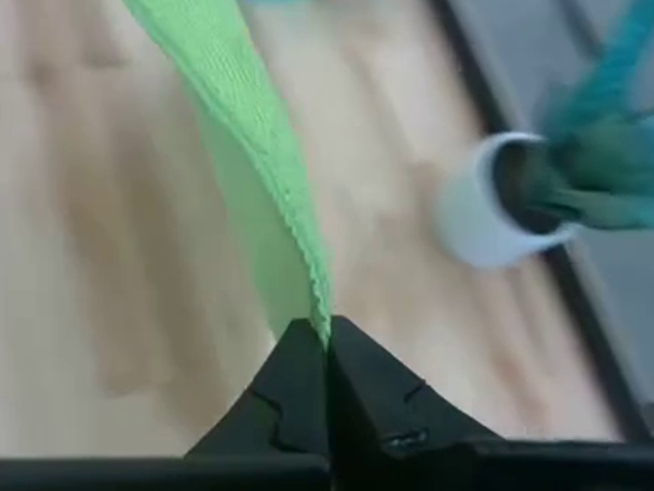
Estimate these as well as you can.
Operator: How far does the camera sit from the spot at column 421, row 17?
A) 1649 millimetres
B) 587 millimetres
C) 2764 millimetres
D) 984 millimetres
Robot: B
Operator: How far does the camera sit from the spot at column 474, row 202?
A) 228 millimetres
B) 457 millimetres
Robot: B
Operator: How far does the camera sit from the spot at column 2, row 309?
A) 358 millimetres
B) 224 millimetres
C) 141 millimetres
D) 88 millimetres
Robot: A
Operator: How far does the camera sit from the spot at column 317, row 415?
A) 110 millimetres
B) 68 millimetres
Robot: B
